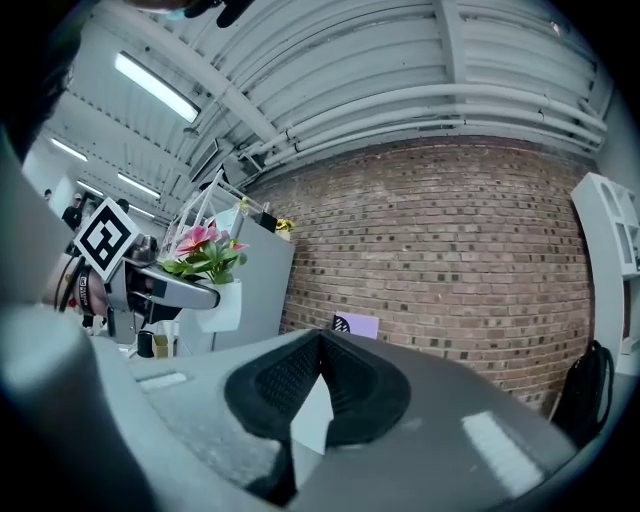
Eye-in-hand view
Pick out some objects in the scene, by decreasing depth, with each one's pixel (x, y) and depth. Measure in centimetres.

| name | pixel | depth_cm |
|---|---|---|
| white metal rack | [219, 196] | 125.8 |
| purple box | [364, 325] | 76.2 |

